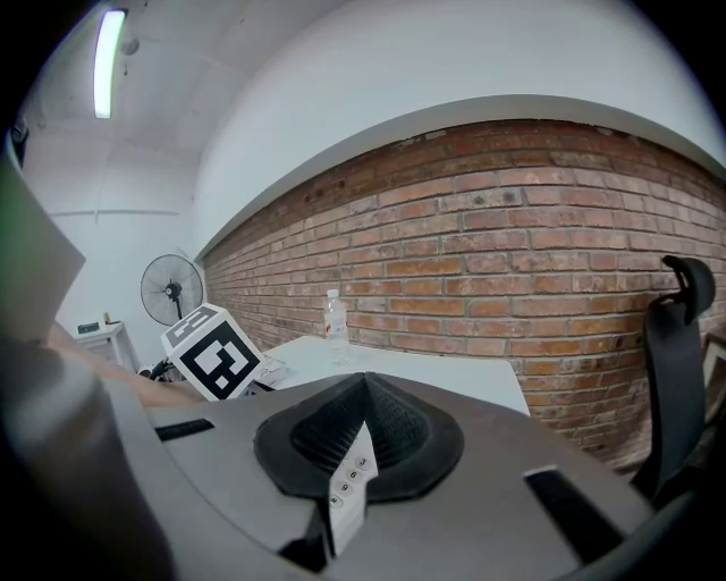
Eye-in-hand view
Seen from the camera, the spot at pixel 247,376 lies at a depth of 5.0 inches.
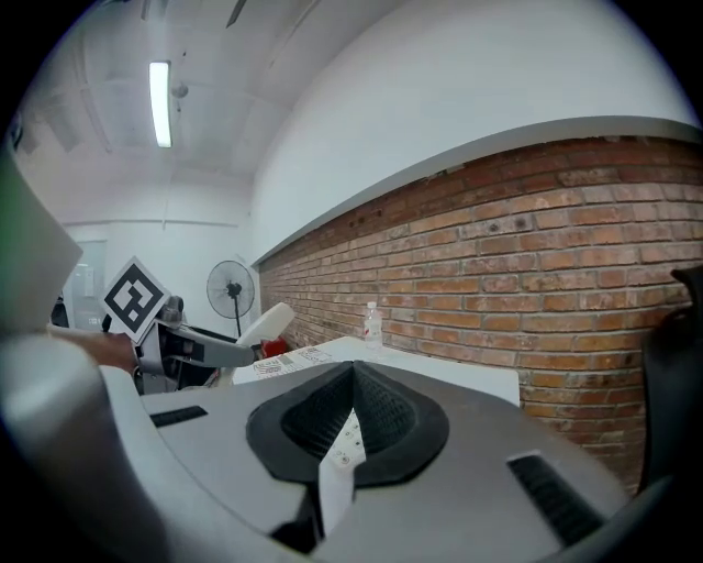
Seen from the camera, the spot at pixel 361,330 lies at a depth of 33.6 inches.
